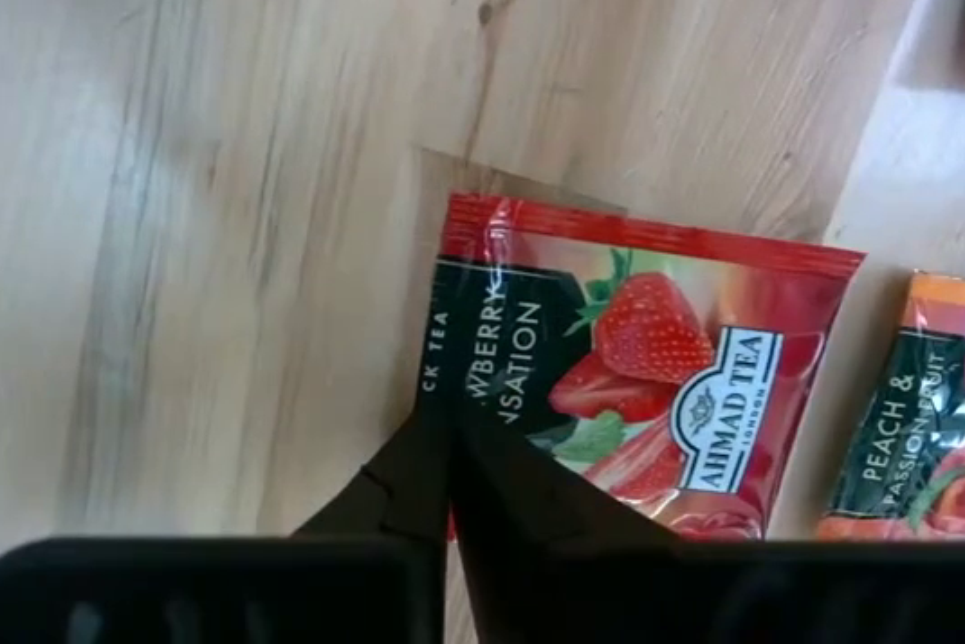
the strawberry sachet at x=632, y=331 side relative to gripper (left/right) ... Right
